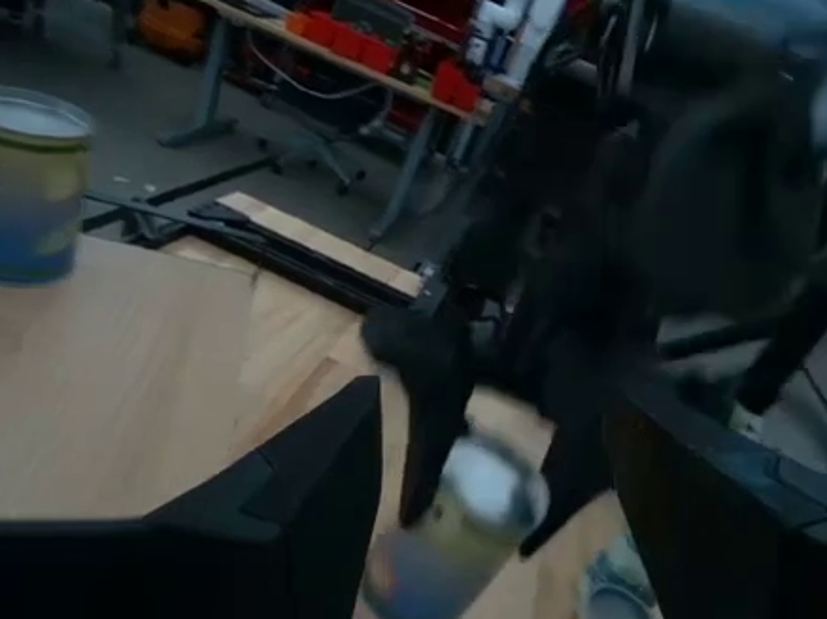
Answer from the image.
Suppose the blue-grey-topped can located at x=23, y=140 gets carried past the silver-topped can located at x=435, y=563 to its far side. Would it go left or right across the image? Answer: right
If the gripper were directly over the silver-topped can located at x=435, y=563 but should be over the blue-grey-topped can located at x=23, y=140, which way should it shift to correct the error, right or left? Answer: left
